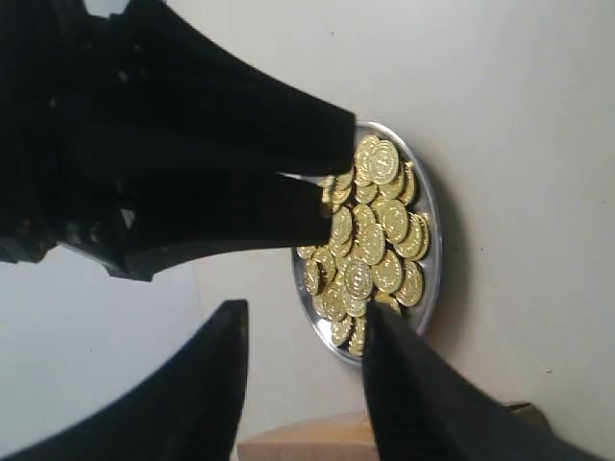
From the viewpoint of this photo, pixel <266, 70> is 573 mm away.
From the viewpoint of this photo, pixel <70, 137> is 123 mm away.
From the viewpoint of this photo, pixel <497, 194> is 295 mm away.
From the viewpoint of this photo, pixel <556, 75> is 264 mm away.
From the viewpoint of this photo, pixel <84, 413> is 621 mm away.
